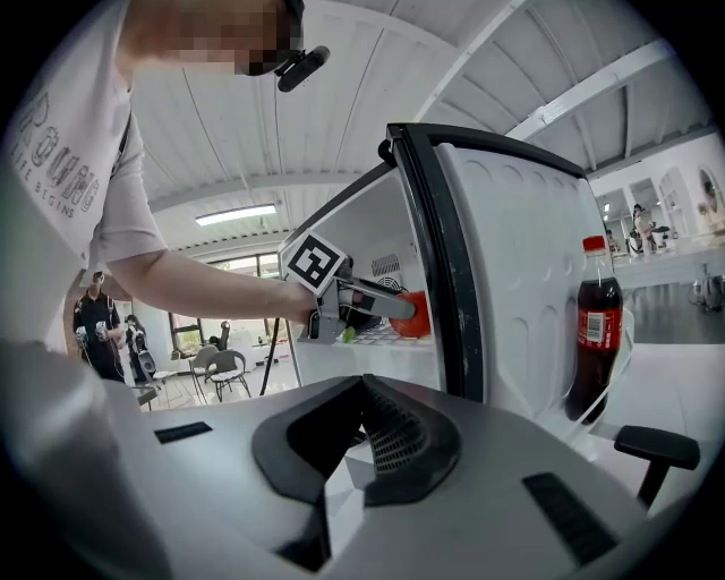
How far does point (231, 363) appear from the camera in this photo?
6.366ft

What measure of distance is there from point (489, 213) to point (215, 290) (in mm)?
344

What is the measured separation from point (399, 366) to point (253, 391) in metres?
2.667

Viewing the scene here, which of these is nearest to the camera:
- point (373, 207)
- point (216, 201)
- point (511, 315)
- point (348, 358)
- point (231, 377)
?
point (511, 315)

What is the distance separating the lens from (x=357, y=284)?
0.760 ft

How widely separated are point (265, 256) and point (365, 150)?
3.090 metres

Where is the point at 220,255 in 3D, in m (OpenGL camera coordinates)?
(-3.344, 0.833, -3.276)

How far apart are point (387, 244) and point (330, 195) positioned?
2.796m

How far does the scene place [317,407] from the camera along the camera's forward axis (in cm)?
6.9

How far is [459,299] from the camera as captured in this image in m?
0.126

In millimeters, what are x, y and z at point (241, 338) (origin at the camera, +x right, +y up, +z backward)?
(-2464, -956, -2984)

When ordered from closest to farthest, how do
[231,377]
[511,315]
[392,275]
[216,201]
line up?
[511,315], [392,275], [231,377], [216,201]

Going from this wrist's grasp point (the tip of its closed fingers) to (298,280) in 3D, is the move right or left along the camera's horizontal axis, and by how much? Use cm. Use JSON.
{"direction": "left", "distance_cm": 7.6}

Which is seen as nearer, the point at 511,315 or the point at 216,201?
the point at 511,315

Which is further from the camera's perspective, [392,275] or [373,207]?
[392,275]

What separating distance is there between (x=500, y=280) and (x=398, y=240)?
321 mm

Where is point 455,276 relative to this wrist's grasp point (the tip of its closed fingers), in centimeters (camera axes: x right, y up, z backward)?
(8.1, 6.4, -2.1)

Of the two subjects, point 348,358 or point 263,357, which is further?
point 263,357

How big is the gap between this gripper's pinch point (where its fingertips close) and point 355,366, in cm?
48.8

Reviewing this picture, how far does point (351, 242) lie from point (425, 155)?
313 mm

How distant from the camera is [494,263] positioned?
0.413 ft

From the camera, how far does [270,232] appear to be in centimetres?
352.6

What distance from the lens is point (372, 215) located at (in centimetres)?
30.7

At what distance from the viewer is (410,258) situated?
413 mm

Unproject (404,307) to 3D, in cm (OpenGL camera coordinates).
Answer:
(5.5, -2.2, -22.0)

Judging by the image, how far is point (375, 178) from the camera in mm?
219

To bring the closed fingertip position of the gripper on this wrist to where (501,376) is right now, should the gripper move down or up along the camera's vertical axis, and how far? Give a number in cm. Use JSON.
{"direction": "down", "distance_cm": 2.0}
